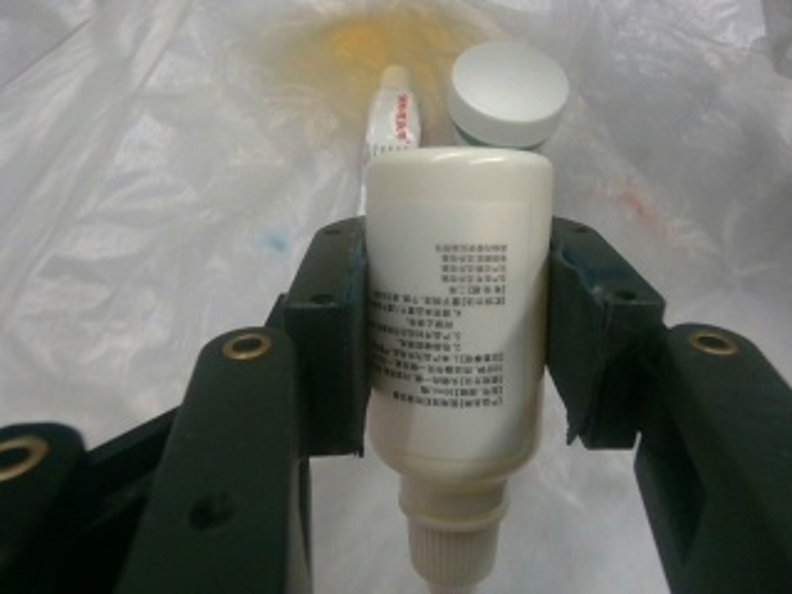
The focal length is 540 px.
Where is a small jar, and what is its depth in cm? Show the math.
Position in the image: (508, 90)
Edge pixels: (451, 90), (565, 99)
Size in the image = sqrt((565 - 451)**2 + (99 - 90)**2) = 114 px
Actual size ~ 3.8 cm
Distance = focal length * actual size / size in the image = 540 * 3.8 / 114 = 18.0 cm
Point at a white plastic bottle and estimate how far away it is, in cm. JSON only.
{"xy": [456, 219], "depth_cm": 7.9}
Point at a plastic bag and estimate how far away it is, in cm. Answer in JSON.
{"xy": [129, 134], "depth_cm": 21.7}
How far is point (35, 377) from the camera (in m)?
0.172
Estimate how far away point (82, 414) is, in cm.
16.8
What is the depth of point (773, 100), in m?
0.260
